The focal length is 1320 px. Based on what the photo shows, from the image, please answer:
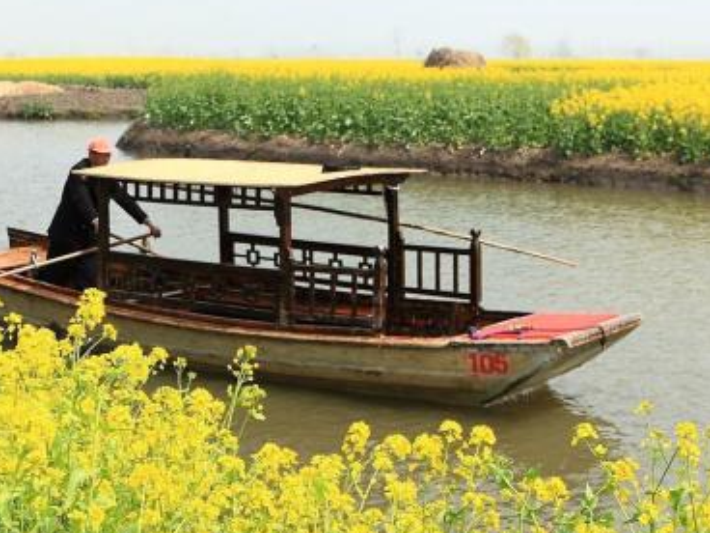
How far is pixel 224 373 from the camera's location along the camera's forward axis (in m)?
11.9

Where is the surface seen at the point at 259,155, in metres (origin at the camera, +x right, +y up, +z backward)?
(-2.28, 2.65, -31.52)

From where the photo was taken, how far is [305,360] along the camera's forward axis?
1130 cm

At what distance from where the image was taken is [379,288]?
1136cm

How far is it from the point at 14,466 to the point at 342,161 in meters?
26.3

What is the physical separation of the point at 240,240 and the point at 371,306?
1.98 meters

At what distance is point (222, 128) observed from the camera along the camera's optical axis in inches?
1334

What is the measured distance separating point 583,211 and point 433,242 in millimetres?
3174

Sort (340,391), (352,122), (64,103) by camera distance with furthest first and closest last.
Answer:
1. (64,103)
2. (352,122)
3. (340,391)

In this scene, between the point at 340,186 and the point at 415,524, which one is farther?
the point at 340,186

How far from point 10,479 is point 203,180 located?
7455 millimetres

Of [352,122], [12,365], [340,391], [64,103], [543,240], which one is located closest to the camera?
[12,365]

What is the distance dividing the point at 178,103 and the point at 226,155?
403 centimetres

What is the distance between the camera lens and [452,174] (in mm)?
28791

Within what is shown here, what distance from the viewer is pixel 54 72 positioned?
207ft

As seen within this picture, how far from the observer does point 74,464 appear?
15.1ft

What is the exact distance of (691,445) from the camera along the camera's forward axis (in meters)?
4.57

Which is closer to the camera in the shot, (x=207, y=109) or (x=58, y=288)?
(x=58, y=288)

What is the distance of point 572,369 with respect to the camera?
445 inches

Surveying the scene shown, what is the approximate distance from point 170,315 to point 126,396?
21.1ft

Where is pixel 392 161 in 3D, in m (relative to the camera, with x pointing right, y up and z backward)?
(0.84, 2.37, -30.02)

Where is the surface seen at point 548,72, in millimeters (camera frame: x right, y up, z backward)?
(6500, 6520, -45378)

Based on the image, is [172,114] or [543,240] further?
[172,114]
